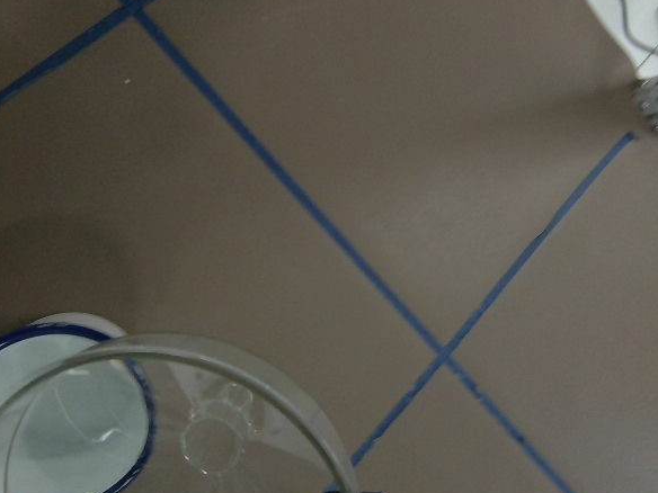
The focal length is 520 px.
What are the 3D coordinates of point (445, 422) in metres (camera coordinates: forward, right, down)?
(0.497, 0.110, 0.166)

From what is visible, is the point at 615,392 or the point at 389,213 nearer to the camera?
the point at 389,213

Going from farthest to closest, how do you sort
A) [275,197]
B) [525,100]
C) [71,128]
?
[525,100] > [275,197] > [71,128]

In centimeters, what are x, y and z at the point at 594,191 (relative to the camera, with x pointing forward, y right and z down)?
(55.8, 28.0, -5.8)

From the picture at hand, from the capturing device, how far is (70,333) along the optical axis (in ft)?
0.967

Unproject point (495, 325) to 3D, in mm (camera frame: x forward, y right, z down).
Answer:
(516, 162, 78)

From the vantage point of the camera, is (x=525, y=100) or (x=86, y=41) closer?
(x=86, y=41)

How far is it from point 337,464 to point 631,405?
527 mm

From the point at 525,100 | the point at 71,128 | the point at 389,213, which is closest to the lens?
the point at 71,128

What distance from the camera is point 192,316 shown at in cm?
41.3

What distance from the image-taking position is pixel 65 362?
0.201 meters

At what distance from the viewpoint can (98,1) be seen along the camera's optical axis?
38.5 cm

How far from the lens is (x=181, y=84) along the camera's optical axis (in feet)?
1.338

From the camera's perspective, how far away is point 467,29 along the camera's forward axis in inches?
19.89

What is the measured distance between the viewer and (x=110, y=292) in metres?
0.391

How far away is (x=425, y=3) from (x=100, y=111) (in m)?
0.307

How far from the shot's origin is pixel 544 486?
538 mm

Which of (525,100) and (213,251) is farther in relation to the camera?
(525,100)

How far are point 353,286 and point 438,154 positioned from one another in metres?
0.149

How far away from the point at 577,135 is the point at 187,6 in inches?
15.88

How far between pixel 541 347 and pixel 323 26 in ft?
1.230

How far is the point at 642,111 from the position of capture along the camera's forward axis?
0.573m

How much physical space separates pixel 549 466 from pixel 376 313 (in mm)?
255
